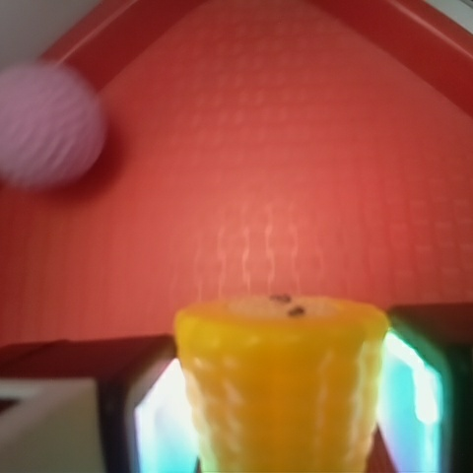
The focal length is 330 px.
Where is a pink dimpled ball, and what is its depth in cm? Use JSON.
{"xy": [44, 117], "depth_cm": 9.2}
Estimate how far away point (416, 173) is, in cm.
12.0
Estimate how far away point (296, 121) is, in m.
0.125
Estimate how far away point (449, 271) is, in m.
0.114
